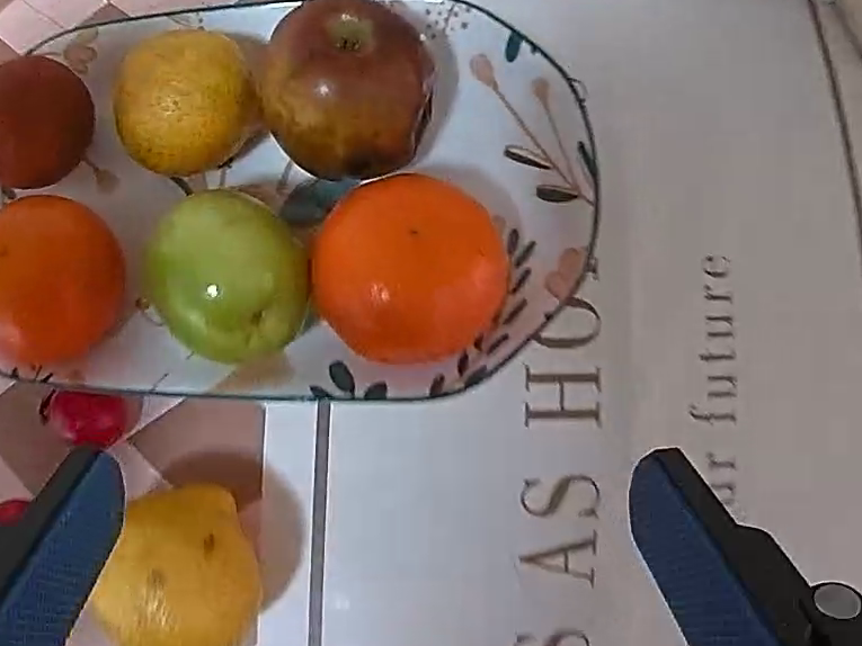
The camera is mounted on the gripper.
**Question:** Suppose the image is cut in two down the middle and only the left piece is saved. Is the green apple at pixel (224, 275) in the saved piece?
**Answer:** yes

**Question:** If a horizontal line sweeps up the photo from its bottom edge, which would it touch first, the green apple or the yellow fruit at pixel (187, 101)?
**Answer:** the green apple

